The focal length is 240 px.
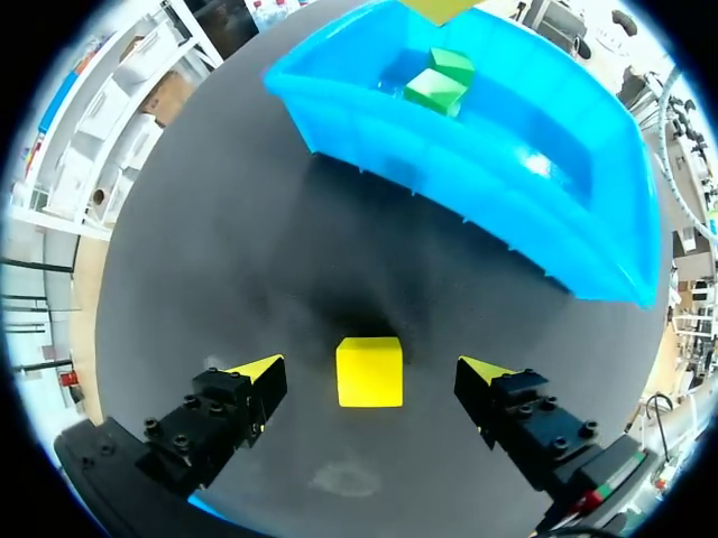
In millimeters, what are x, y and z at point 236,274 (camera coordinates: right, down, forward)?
(-88, 0, 138)

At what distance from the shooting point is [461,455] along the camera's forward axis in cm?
12.3

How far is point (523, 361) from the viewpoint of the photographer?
0.127 meters

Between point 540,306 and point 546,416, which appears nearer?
point 546,416

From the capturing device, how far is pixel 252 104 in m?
0.150

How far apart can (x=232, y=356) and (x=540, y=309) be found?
0.211 m

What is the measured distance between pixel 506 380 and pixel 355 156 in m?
0.134

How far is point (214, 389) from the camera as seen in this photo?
63 mm

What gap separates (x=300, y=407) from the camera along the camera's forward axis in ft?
0.427

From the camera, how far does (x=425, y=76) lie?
0.106 meters

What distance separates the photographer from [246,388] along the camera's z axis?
0.072 meters

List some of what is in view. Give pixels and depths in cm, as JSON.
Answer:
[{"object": "yellow cube", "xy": [369, 371], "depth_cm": 10.1}]

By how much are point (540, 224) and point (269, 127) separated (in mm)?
190

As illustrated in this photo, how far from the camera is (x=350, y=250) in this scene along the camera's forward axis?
136mm

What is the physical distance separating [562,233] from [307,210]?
0.458 ft

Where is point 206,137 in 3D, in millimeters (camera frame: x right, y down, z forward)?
(-148, -124, 149)

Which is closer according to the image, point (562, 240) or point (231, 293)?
point (562, 240)

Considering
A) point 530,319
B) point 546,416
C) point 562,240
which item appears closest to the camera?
point 546,416
